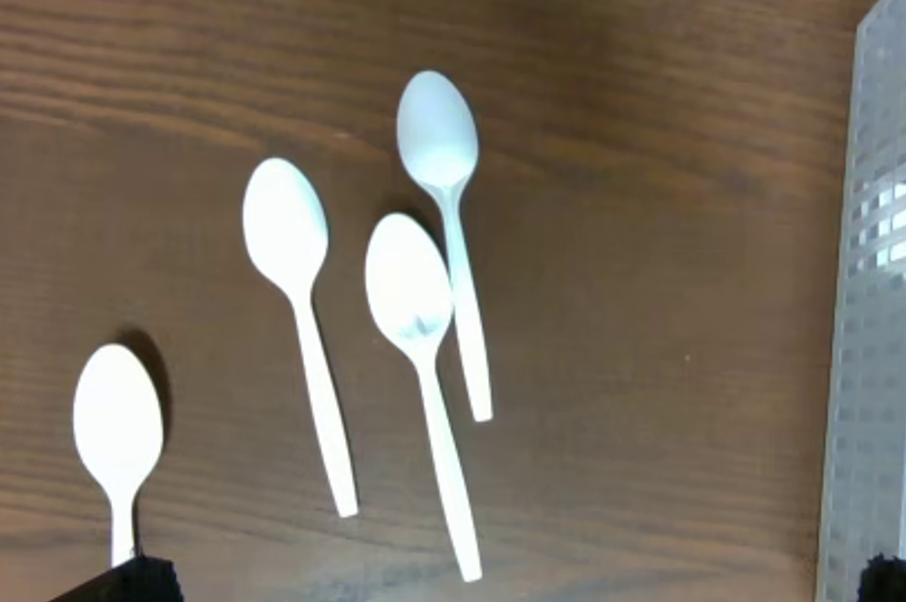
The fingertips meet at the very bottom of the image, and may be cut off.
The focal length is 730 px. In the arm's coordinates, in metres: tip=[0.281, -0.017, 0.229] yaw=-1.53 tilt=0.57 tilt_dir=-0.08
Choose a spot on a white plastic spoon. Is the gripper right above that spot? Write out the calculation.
White plastic spoon: at (117, 420)
Spot straight below the gripper: (466, 474)
Error right in the image ≈ -0.156 m
Error up in the image ≈ 0.022 m
Image right, in the arm's axes = (cos(yaw), sin(yaw)) = (cos(-1.53), sin(-1.53)) = (0.041, -0.999)
Image up, in the arm's axes = (-sin(yaw), cos(yaw)) = (0.999, 0.041)
Move = error right * image right + error up * image up = -0.156 * (0.041, -0.999) + 0.022 * (0.999, 0.041) = (0.016, 0.157) m
New position = tip + move = (0.281, -0.017) + (0.016, 0.157) = (0.297, 0.140) m
Distance to move = sqrt(0.016^2 + 0.157^2) = 0.158 m
Lined up (within 0.02 m)? 0.158 >= 0.02, so no
